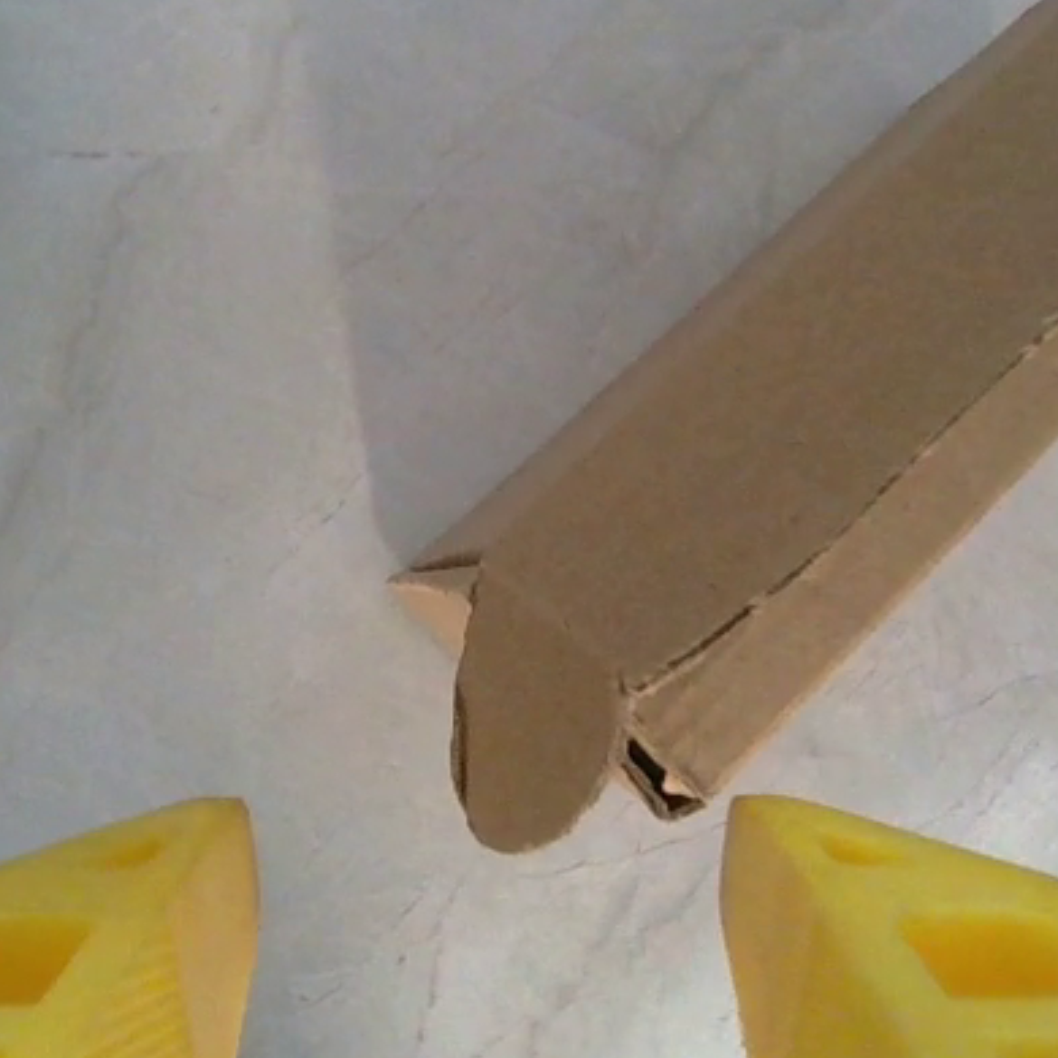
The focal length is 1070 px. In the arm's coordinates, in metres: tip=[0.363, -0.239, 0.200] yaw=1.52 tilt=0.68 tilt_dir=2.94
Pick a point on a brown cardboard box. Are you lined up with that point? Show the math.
Brown cardboard box: pixel (655, 590)
Spot straight below the gripper: (455, 809)
Gap right in the picture ≈ 0.021 m
Gap up in the picture ≈ 0.024 m
Picture right, in the arm's axes = (cos(yaw), sin(yaw)) = (cos(1.52), sin(1.52)) = (0.051, 0.999)
Picture up, in the arm's axes = (-sin(yaw), cos(yaw)) = (-0.999, 0.051)
Move = gap right * picture right + gap up * picture up = 0.021 * (0.051, 0.999) + 0.024 * (-0.999, 0.051) = (-0.023, 0.022) m
Goal = tip + move = (0.363, -0.239) + (-0.023, 0.022) = (0.340, -0.217) m
Distance to move = sqrt((-0.023)^2 + 0.022^2) = 0.032 m
Lined up (within 0.02 m)? 0.032 >= 0.02, so no
